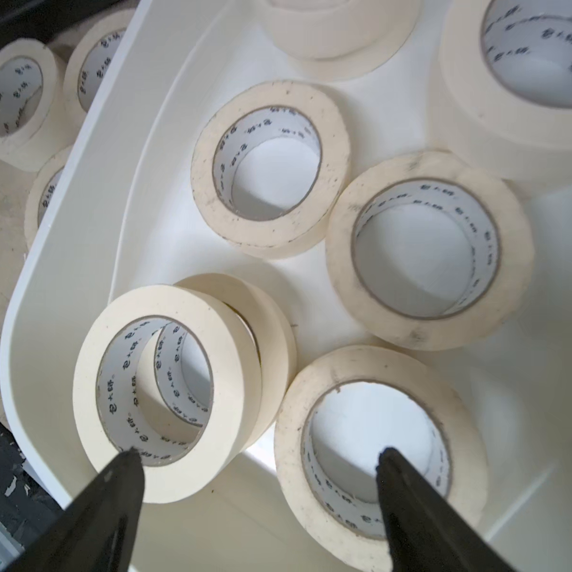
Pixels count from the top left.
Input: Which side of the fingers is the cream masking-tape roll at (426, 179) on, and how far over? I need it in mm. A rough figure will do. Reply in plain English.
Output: Something like 103 millimetres to the right.
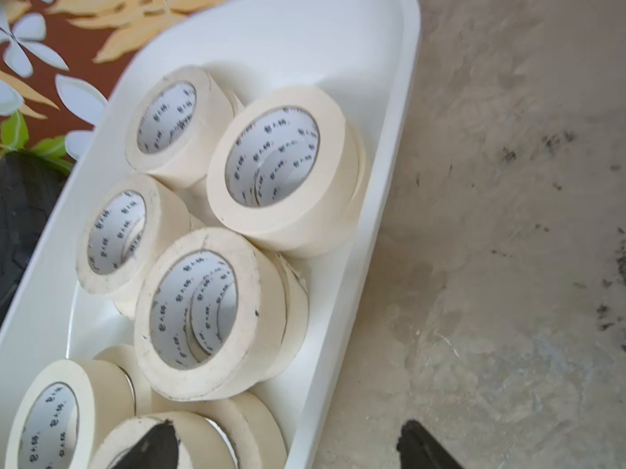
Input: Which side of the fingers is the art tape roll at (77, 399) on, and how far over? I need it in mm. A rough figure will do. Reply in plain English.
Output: Something like 170 millimetres to the left.
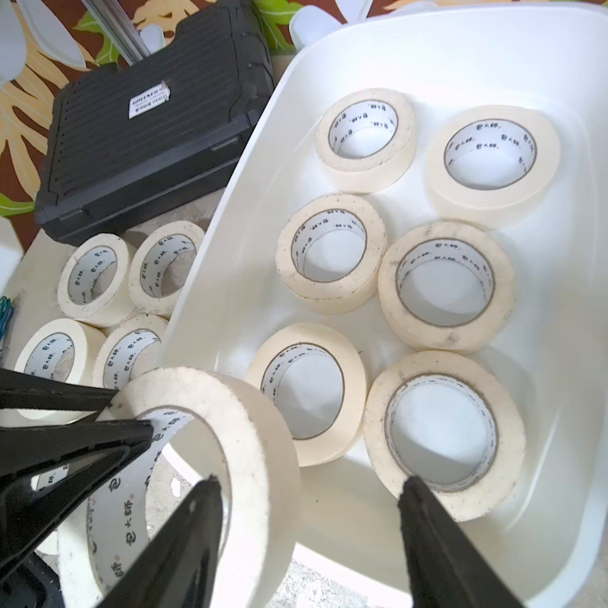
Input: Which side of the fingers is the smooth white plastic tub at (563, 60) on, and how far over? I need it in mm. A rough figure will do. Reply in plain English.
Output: Something like 239 millimetres to the right.
